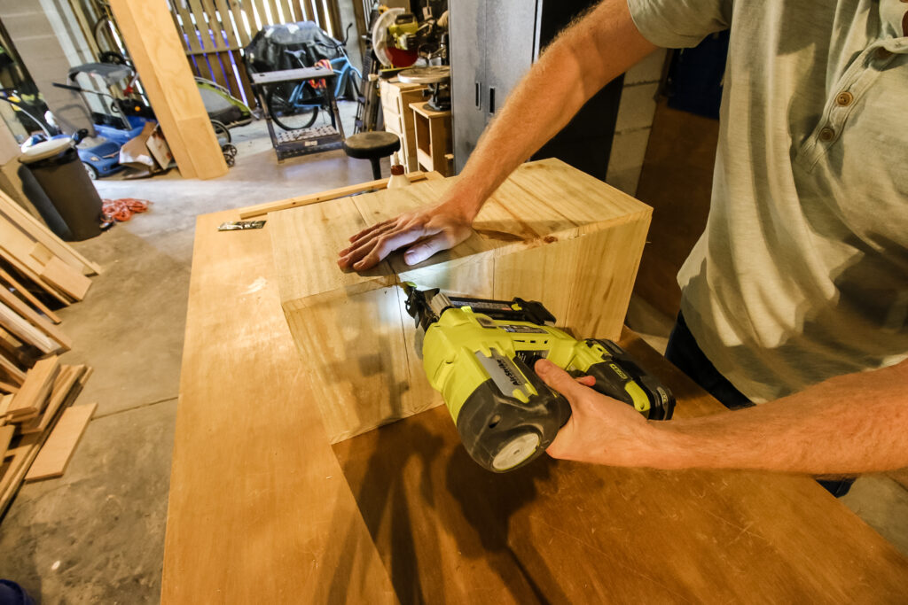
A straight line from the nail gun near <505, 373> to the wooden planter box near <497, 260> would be 18.3 cm long.
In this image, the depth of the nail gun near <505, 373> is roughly 49.2 cm.
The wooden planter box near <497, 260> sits 62.7 cm from the camera.
